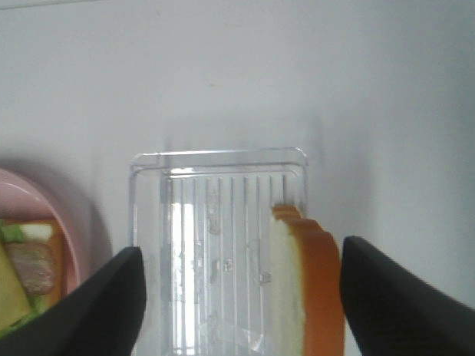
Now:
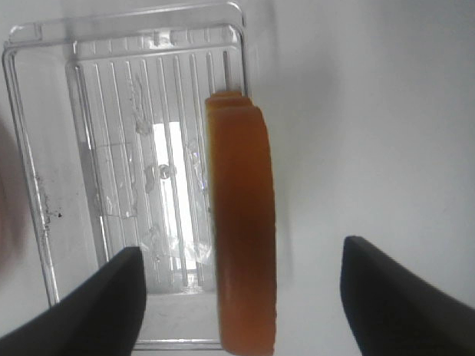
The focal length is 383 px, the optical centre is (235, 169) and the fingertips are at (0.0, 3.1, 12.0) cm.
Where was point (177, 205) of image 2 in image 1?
[235, 295]
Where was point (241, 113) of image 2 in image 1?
[318, 236]
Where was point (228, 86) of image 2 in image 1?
[284, 200]
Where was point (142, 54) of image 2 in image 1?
[220, 173]
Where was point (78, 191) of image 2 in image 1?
[155, 278]
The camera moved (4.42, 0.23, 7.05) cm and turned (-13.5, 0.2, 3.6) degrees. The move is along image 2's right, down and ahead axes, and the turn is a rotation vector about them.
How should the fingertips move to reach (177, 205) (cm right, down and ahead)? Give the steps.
Match in image 1: (235, 295)
Lens distortion: small
With the camera's turn undone = (235, 295) rotated by (13.5, -0.2, -3.6) degrees = (238, 200)
Parallax in x = 238 - 177 = 61 px
Pixels from centre = 238 - 235 = 3 px
Depth = (focal length * move right - pixels from centre * move ahead) / parallax = (383 * 4.42 - 3 * 7.05) / 61 = (1692.86 - 21.15) / 61 = 1671.71 / 61 = 27.4 cm
Right of the camera = (x - centre x) * depth / focal length = (177 - 235) * 27.4 / 383 = -4.1 cm
Down from the camera = (y - centre y) * depth / focal length = (205 - 169) * 27.4 / 383 = 2.6 cm
From the fingertips = (right, down, depth) - fingertips = (-4.1, 2.6, 27.4) - (0.0, 3.1, 12.0) = (-4.1, -0.5, 15.4) cm
Between the fingers? no
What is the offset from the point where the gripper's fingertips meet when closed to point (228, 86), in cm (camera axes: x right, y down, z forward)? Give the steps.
Match in image 1: (284, 200)
Lens distortion: small
With the camera's turn undone = (284, 200) rotated by (13.5, -0.2, -3.6) degrees = (282, 106)
Parallax in x = 282 - 228 = 54 px
Pixels from centre = 282 - 235 = 47 px
Depth = (focal length * move right - pixels from centre * move ahead) / parallax = (383 * 4.42 - 47 * 7.05) / 54 = (1692.86 - 331.35) / 54 = 1361.51 / 54 = 25.2 cm
Right of the camera = (x - centre x) * depth / focal length = (228 - 235) * 25.2 / 383 = -0.5 cm
Down from the camera = (y - centre y) * depth / focal length = (86 - 169) * 25.2 / 383 = -5.5 cm
From the fingertips = (right, down, depth) - fingertips = (-0.5, -5.5, 25.2) - (0.0, 3.1, 12.0) = (-0.5, -8.6, 13.2) cm
Between the fingers? no
